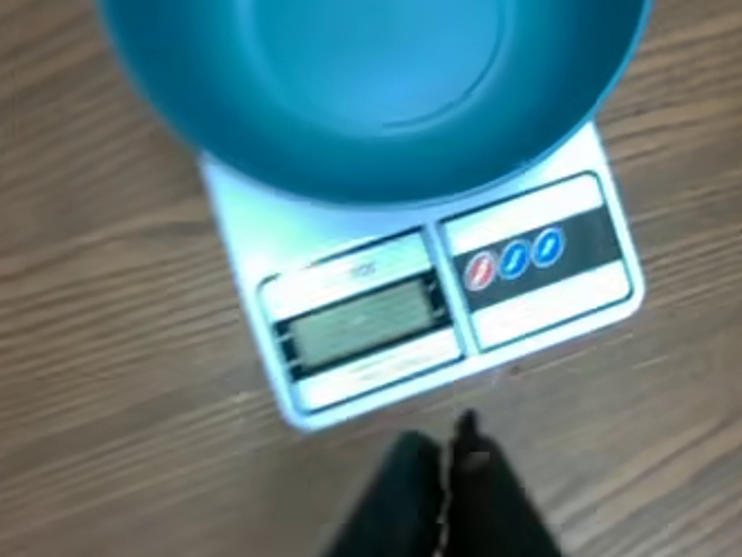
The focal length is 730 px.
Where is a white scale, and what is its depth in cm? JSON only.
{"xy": [401, 298], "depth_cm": 28.4}
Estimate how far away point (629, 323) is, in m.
0.311
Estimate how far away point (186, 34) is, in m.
0.249
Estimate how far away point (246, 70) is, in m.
0.267
